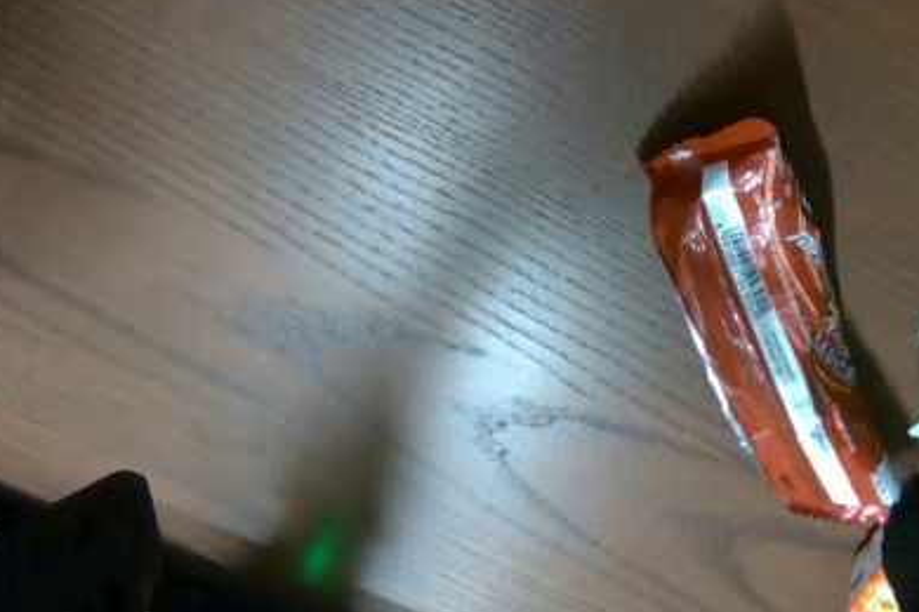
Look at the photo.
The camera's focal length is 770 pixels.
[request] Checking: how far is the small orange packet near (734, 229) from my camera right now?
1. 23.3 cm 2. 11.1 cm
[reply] 1. 23.3 cm
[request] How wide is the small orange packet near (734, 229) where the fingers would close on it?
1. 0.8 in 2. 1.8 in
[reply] 2. 1.8 in
